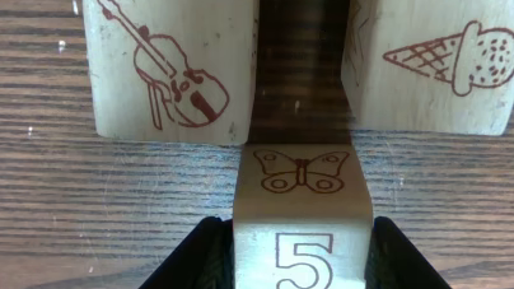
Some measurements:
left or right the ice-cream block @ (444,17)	right
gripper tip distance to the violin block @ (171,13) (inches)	2.2
